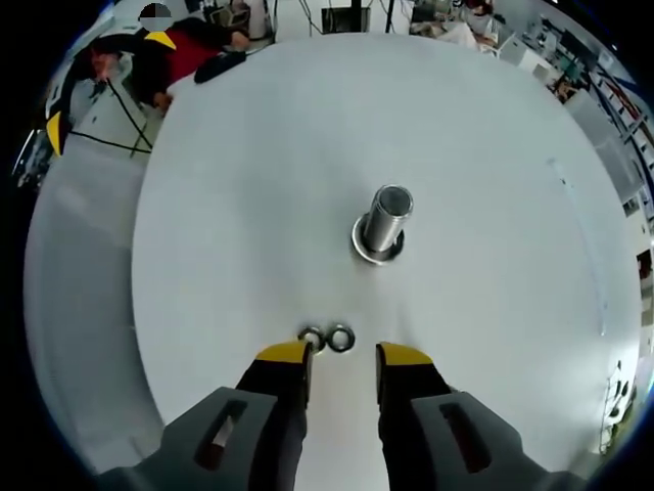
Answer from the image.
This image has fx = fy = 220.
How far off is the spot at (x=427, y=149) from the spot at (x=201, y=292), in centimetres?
23.9 centimeters
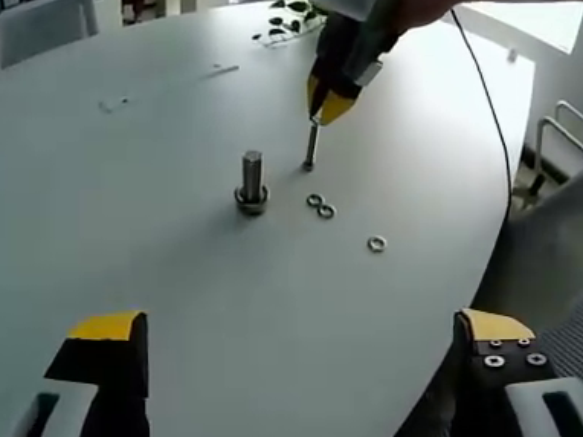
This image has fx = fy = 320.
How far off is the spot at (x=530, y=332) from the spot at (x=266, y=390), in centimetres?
18.6 centimeters
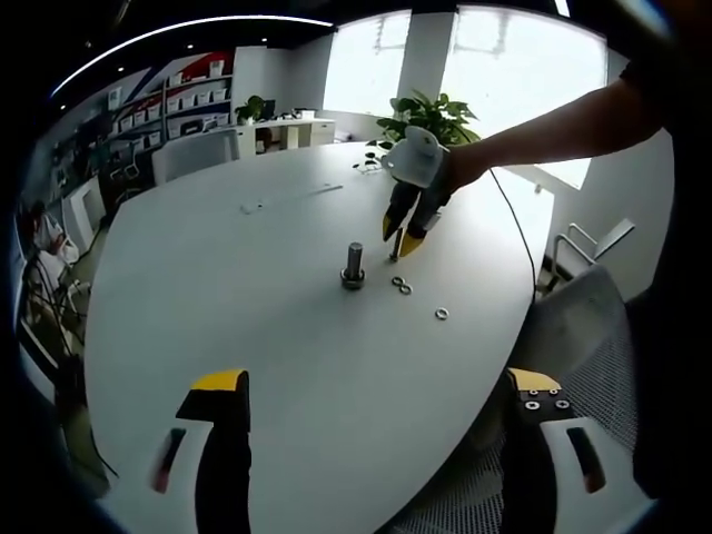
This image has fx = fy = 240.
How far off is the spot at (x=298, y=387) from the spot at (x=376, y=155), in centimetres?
81.9 centimeters
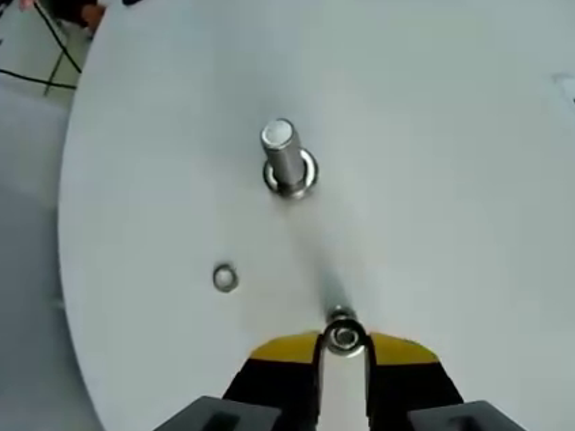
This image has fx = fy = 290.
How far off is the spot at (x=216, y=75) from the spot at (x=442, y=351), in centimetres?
28.9 centimeters
